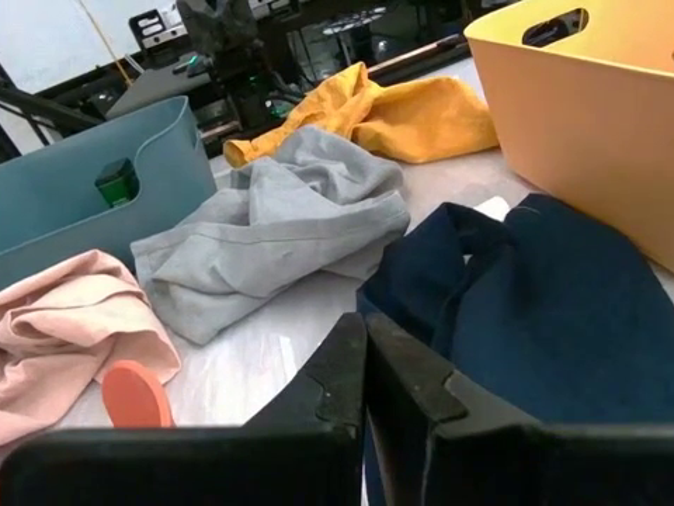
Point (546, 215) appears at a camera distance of 31.0cm.
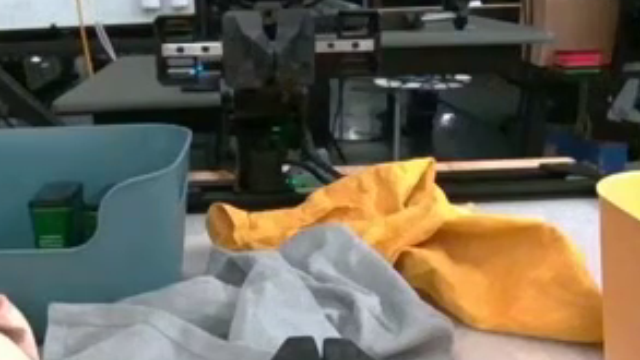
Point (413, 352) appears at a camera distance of 42.2cm.
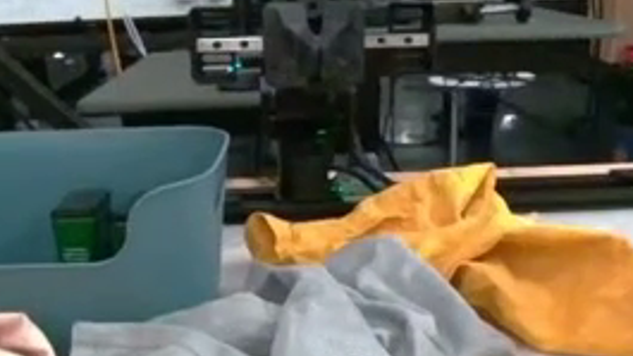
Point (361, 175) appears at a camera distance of 80.7cm.
